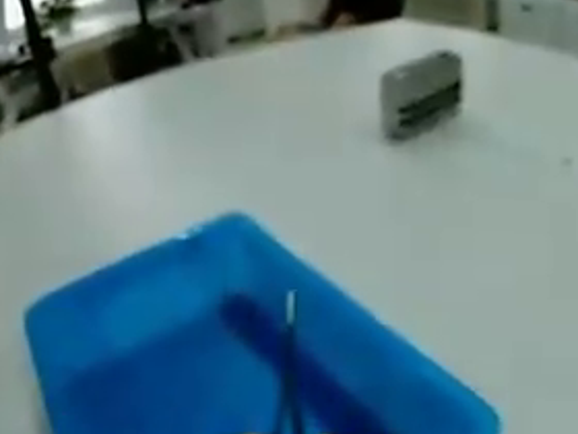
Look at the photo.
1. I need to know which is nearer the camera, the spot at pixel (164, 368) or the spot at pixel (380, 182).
Pretty sure it's the spot at pixel (164, 368).
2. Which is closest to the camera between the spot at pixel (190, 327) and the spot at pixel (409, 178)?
Going with the spot at pixel (190, 327).
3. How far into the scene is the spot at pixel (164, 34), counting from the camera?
Maybe 203.6 cm.
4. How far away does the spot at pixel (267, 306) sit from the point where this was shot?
The camera is 22.6 cm from the spot at pixel (267, 306).
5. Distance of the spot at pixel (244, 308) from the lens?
The depth is 23.6 cm.
